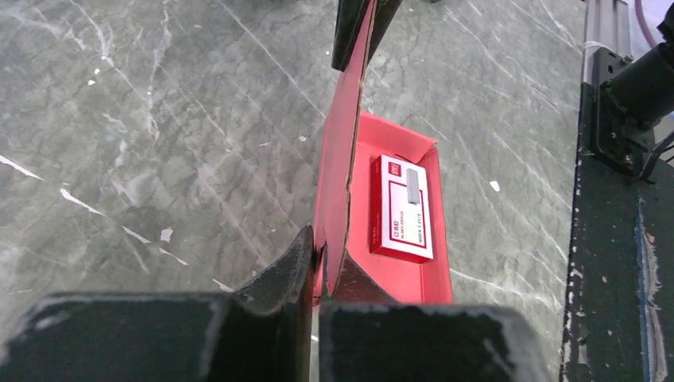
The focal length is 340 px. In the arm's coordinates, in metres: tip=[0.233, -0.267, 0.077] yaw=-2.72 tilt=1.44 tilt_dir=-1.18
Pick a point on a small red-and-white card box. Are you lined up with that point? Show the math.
Small red-and-white card box: pixel (400, 235)
Going straight down, the gripper lands at: (299, 278)
Error right in the image ≈ 0.057 m
Error up in the image ≈ 0.025 m
Image right, in the arm's axes = (cos(yaw), sin(yaw)) = (cos(-2.72), sin(-2.72)) = (-0.912, -0.409)
Image up, in the arm's axes = (-sin(yaw), cos(yaw)) = (0.409, -0.912)
Move = error right × image right + error up × image up = 0.057 × (-0.912, -0.409) + 0.025 × (0.409, -0.912) = (-0.042, -0.046) m
New position = tip + move = (0.233, -0.267) + (-0.042, -0.046) = (0.191, -0.313) m
Length of the move = √((-0.042)² + (-0.046)²) = 0.062 m
Lined up (within 0.02 m)? 0.062 ≥ 0.02, so no
